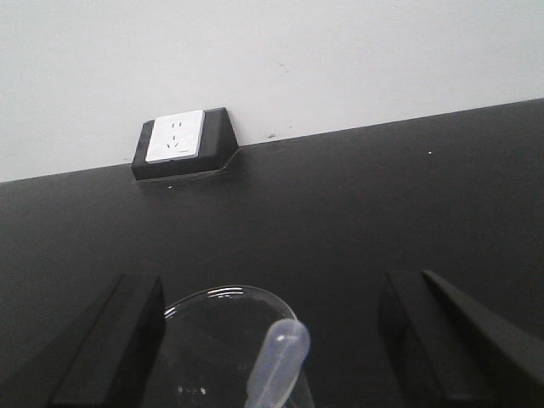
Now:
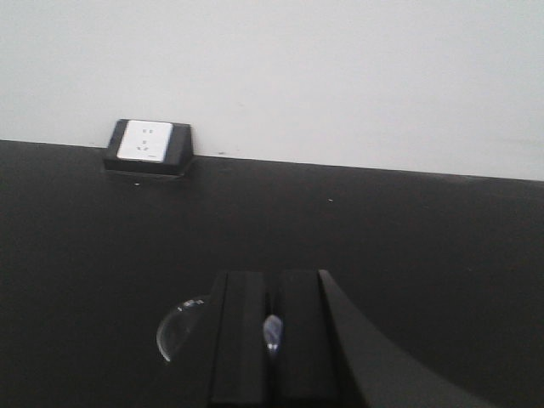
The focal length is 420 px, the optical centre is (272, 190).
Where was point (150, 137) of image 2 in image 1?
[180, 130]
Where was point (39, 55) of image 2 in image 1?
[48, 65]
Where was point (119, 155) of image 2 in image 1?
[147, 159]
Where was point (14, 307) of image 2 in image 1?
out of view
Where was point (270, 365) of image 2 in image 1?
on the gripper
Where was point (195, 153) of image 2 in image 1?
[240, 143]
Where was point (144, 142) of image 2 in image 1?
[173, 138]
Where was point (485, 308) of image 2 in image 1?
out of view
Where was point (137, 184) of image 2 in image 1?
[171, 187]
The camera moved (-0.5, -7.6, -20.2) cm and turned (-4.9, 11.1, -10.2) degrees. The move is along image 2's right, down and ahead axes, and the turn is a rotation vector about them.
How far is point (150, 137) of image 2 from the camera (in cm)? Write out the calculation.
Same point in image 1: (180, 130)
Lens distortion: small
Without the rotation = (180, 130) rotated by (4.9, -11.1, 10.2) degrees = (104, 64)
Shift in y = 64 - 137 = -73 px
Pixels from centre = 64 - 190 = -126 px
Depth = (focal length · move down - pixels from centre · move ahead) / shift = (420 · (-7.6) - (-126) · (-20.2)) / (-73) = (-3192 - 2545.2) / (-73) = -5737.2 / (-73) = 78.6 cm
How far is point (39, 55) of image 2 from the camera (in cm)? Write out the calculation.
Same point in image 1: (48, 65)
Lens distortion: small
Without the rotation = (48, 65) rotated by (4.9, -11.1, 10.2) degrees = (-46, -48)
Shift in y = -48 - 55 = -103 px
Pixels from centre = -48 - 190 = -238 px
Depth = (focal length · move down - pixels from centre · move ahead) / shift = (420 · (-7.6) - (-238) · (-20.2)) / (-103) = (-3192 - 4807.6) / (-103) = -7999.6 / (-103) = 77.7 cm
